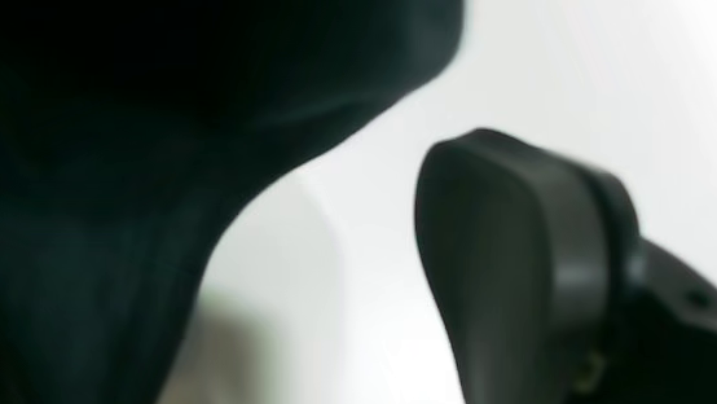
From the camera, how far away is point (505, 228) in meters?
0.086

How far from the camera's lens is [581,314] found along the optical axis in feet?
0.255

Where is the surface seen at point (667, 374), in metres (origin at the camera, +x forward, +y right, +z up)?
(0.077, 0.032, -0.018)

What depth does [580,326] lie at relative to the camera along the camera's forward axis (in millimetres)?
79

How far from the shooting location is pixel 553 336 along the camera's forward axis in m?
0.079

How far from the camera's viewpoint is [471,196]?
95 mm

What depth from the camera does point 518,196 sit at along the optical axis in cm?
8.3

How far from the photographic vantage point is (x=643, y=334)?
0.260ft

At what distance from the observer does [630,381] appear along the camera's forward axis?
8.2 cm

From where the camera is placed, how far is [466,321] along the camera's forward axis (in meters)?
0.097
